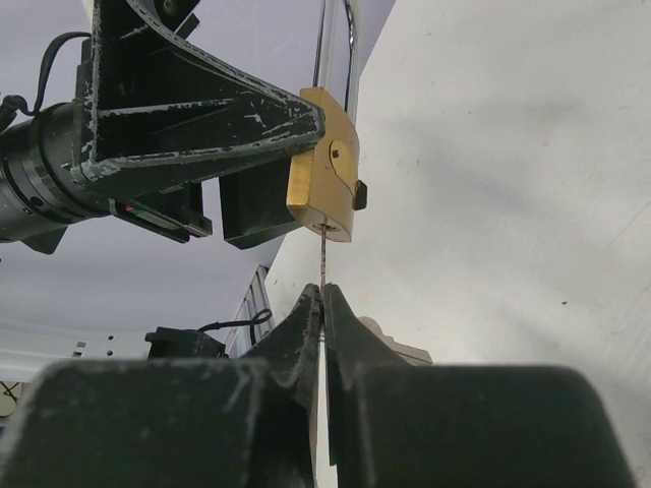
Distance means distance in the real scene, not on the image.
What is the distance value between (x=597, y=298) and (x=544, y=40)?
190mm

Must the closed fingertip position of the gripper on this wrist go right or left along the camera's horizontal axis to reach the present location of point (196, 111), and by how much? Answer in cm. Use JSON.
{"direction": "left", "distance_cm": 4.6}

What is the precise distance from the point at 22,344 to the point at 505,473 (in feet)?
1.576

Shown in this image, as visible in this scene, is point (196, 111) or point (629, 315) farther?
point (629, 315)

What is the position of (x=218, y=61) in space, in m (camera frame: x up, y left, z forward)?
(0.069, 0.041, 0.146)

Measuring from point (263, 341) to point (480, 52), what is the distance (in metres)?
0.338

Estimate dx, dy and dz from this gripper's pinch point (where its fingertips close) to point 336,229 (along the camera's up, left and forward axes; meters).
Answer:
(0.025, -0.005, 0.013)

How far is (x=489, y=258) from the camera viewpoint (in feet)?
0.801

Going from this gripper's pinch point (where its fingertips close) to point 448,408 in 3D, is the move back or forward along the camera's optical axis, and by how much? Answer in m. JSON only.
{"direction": "back", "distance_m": 0.117}

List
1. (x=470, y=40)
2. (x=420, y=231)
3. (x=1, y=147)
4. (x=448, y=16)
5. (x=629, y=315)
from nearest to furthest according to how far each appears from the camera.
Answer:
(x=629, y=315), (x=1, y=147), (x=420, y=231), (x=470, y=40), (x=448, y=16)

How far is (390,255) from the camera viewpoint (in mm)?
349

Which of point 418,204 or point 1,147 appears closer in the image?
point 1,147

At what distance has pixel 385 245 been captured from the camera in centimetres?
36.4

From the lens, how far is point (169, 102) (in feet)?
0.500

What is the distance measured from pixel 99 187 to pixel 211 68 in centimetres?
6.0

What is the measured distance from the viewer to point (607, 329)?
17.0 centimetres

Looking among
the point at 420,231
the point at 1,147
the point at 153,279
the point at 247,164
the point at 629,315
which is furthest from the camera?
the point at 153,279

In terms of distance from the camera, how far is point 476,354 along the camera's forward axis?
0.747 feet

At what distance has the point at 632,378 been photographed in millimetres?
155

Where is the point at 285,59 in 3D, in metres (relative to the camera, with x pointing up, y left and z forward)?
(0.301, 0.067, 0.632)

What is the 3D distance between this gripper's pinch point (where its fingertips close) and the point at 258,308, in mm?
514

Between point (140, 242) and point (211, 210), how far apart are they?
12.9 centimetres

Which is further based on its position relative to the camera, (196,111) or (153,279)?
(153,279)

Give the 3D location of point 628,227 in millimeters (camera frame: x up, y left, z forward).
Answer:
(9, -136, 177)

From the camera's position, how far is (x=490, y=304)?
0.231 metres

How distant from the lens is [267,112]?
0.452 ft
